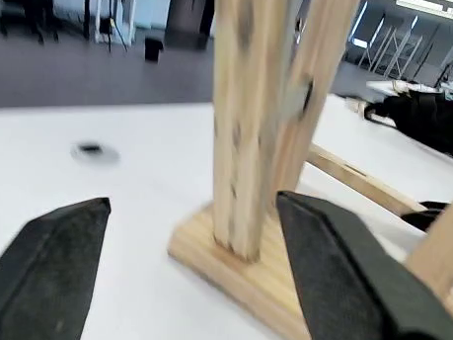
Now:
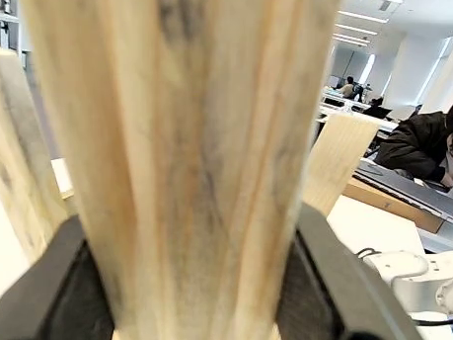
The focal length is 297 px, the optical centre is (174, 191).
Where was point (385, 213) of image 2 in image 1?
out of view
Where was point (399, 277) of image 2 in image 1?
out of view
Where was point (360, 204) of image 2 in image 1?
out of view
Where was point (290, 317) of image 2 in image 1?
on the gripper
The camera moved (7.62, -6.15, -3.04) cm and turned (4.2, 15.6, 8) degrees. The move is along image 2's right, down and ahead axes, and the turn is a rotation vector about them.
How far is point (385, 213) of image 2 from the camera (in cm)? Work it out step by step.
In image 1: out of view, so can't triangulate
Depth by eye ~ 82.8 cm
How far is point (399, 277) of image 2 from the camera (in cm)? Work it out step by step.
In image 1: out of view, so can't triangulate
Depth by eye ~ 32.2 cm
